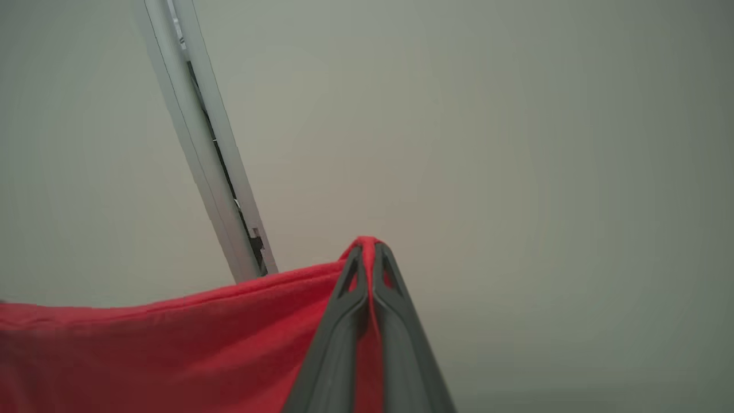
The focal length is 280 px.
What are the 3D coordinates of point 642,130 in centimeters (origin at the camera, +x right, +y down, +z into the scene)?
(29.2, -10.3, 29.1)

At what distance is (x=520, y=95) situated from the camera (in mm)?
301

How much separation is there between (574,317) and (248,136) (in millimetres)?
492

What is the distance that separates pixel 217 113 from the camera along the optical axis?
0.364 metres

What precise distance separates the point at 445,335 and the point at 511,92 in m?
0.329

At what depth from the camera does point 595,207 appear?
323 millimetres

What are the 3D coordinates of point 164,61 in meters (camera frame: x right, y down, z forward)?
(-0.257, -0.210, 0.350)

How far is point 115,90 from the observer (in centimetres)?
37.3

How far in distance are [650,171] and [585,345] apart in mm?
238

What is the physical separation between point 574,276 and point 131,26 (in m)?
0.642

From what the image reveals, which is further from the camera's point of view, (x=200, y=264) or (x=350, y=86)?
(x=200, y=264)

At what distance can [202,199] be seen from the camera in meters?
0.409

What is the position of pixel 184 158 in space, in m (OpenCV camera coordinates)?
(-0.254, -0.097, 0.391)

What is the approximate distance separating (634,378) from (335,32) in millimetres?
600

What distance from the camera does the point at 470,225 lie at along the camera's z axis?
1.173 feet

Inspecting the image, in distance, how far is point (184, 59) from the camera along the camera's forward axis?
0.350 metres

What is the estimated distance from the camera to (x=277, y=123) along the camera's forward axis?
35.7 cm

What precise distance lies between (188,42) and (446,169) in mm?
353

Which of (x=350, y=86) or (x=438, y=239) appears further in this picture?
(x=438, y=239)

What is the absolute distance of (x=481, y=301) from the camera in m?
0.389
